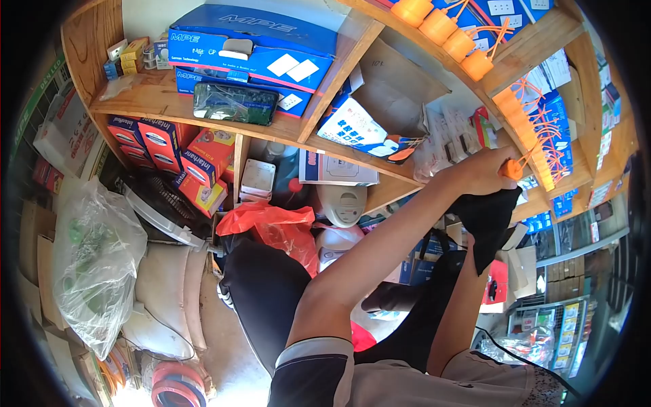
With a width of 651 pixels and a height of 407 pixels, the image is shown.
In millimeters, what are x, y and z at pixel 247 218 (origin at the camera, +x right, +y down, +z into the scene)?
(-245, 44, 615)

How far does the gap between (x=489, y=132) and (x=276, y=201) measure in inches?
29.79

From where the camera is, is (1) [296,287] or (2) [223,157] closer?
(1) [296,287]

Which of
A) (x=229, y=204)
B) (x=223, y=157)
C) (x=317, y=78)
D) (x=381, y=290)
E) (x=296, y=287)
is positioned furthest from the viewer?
(x=381, y=290)

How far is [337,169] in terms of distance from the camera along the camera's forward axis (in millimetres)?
595

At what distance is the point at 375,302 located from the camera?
78.4cm

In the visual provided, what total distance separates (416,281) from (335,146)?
0.542 m

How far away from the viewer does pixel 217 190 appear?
622mm

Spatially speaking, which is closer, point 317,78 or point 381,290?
point 317,78

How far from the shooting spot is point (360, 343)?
0.543 m

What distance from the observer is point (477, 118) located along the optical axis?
467 millimetres

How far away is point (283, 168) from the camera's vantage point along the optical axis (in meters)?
0.752

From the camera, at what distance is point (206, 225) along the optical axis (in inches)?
30.30

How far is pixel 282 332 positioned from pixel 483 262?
1.101 ft

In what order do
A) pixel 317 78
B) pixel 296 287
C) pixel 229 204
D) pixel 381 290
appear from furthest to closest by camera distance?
pixel 381 290 → pixel 229 204 → pixel 317 78 → pixel 296 287

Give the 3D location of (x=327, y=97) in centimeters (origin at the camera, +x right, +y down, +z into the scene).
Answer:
(0.1, -16.4, 29.4)

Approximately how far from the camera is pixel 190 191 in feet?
1.931

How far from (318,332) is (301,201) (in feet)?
1.965

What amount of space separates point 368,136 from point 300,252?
1.373ft

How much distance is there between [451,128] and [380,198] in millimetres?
387

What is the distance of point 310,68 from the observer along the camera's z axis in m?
0.291

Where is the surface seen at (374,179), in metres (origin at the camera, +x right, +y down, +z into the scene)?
(0.141, -0.073, 0.608)
